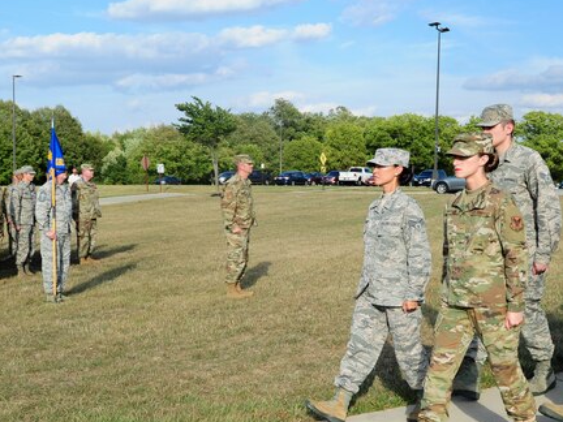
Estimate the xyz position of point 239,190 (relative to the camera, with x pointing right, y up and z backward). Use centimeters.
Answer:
(-64, 31, -1201)

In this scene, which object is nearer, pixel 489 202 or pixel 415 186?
pixel 489 202

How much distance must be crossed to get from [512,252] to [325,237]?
1795 centimetres

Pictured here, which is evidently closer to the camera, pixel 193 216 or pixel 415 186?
pixel 193 216

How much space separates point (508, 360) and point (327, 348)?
3891 mm

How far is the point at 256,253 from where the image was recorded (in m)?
18.7

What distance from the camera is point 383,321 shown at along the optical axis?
18.0 feet

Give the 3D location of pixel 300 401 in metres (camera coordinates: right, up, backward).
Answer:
(0.15, -1.46, -6.05)

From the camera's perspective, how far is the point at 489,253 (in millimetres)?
4557

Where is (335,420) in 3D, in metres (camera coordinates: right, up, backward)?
(0.37, -1.41, -5.31)

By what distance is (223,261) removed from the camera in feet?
54.7

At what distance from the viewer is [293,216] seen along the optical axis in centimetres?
3220

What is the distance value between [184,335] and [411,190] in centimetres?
4318

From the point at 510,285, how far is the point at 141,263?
42.9ft

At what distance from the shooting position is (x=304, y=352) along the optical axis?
8.13m

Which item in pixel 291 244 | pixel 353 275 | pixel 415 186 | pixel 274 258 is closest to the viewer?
pixel 353 275

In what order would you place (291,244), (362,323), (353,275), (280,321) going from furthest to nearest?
1. (291,244)
2. (353,275)
3. (280,321)
4. (362,323)

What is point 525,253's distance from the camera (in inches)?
179

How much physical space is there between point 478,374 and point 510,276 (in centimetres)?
160

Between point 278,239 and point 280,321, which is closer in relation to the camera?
point 280,321

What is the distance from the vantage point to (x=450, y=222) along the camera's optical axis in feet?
15.5

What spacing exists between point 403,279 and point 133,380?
9.89 ft

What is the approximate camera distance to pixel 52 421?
586cm
